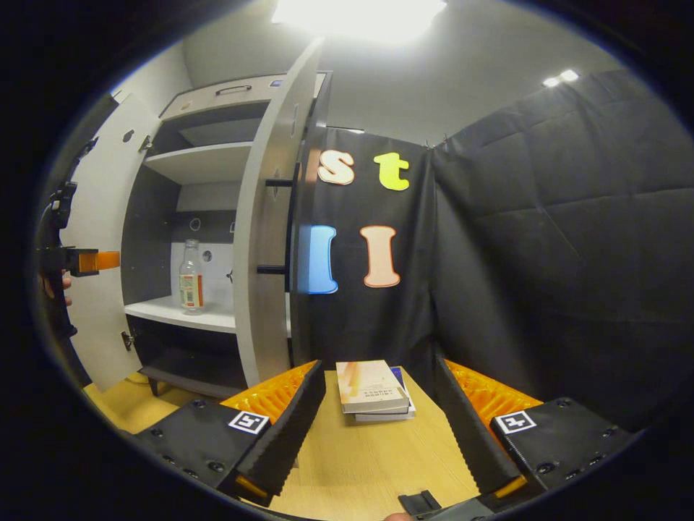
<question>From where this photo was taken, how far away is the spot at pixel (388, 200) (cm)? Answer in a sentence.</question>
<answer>The spot at pixel (388, 200) has a depth from the camera of 104.6 centimetres.</answer>
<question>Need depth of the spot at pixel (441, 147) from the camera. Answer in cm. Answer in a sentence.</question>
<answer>The camera sees the spot at pixel (441, 147) at a depth of 105.1 centimetres.</answer>
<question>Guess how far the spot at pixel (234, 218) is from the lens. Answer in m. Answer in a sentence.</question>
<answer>The spot at pixel (234, 218) lies at roughly 0.648 metres from the camera.</answer>
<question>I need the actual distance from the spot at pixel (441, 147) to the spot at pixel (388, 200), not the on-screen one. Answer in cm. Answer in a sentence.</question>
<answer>The spot at pixel (388, 200) lies at a distance from the spot at pixel (441, 147) of about 50.4 centimetres.</answer>
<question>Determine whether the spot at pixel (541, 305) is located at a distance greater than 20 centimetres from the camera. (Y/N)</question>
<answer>Y</answer>
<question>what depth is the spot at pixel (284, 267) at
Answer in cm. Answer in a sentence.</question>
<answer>From the lens, the spot at pixel (284, 267) is about 21.2 centimetres away.</answer>
